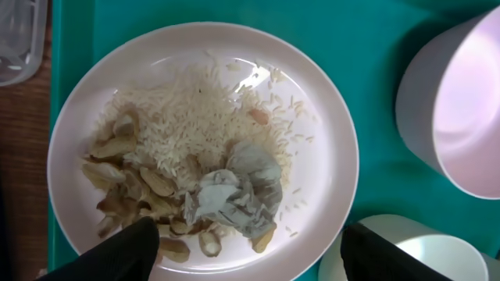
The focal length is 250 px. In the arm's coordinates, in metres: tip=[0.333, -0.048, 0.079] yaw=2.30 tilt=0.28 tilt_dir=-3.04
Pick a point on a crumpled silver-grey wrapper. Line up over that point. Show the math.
Crumpled silver-grey wrapper: pixel (237, 193)
Going straight down, the gripper lands at: (241, 205)
Gap right in the picture ≈ -0.002 m
Gap up in the picture ≈ 0.006 m
Picture right, in the arm's axes = (cos(yaw), sin(yaw)) = (cos(2.30), sin(2.30)) = (-0.666, 0.746)
Picture up, in the arm's axes = (-sin(yaw), cos(yaw)) = (-0.746, -0.666)
Move = gap right * picture right + gap up * picture up = -0.002 * (-0.666, 0.746) + 0.006 * (-0.746, -0.666) = (-0.003, -0.005) m
Target = tip + move = (0.333, -0.048) + (-0.003, -0.005) = (0.330, -0.053) m
Length of the move = sqrt((-0.003)^2 + (-0.005)^2) = 0.006 m
Lined up before the move (within 0.02 m)? 0.006 < 0.02, so yes
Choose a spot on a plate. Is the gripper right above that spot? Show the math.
Plate: pixel (313, 93)
Going straight down, the gripper lands at: (241, 205)
Gap right in the picture ≈ 0.053 m
Gap up in the picture ≈ 0.048 m
Picture right, in the arm's axes = (cos(yaw), sin(yaw)) = (cos(2.30), sin(2.30)) = (-0.666, 0.746)
Picture up, in the arm's axes = (-sin(yaw), cos(yaw)) = (-0.746, -0.666)
Move = gap right * picture right + gap up * picture up = 0.053 * (-0.666, 0.746) + 0.048 * (-0.746, -0.666) = (-0.071, 0.008) m
Target = tip + move = (0.333, -0.048) + (-0.071, 0.008) = (0.262, -0.040) m
Length of the move = sqrt((-0.071)^2 + 0.008^2) = 0.071 m
Lined up (within 0.02 m)? 0.071 >= 0.02, so no
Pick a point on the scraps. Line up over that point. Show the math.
Scraps: pixel (128, 183)
Going straight down, the gripper lands at: (241, 205)
Gap right in the picture ≈ -0.061 m
Gap up in the picture ≈ -0.006 m, ignoring height (the point only appears above the landing spot because of the viewpoint)
Picture right, in the arm's axes = (cos(yaw), sin(yaw)) = (cos(2.30), sin(2.30)) = (-0.666, 0.746)
Picture up, in the arm's axes = (-sin(yaw), cos(yaw)) = (-0.746, -0.666)
Move = gap right * picture right + gap up * picture up = -0.061 * (-0.666, 0.746) + (-0.006) * (-0.746, -0.666) = (0.045, -0.042) m
Target = tip + move = (0.333, -0.048) + (0.045, -0.042) = (0.378, -0.090) m
Length of the move = sqrt(0.045^2 + (-0.042)^2) = 0.062 m
Lined up before the move (within 0.02 m)? 0.062 >= 0.02, so no
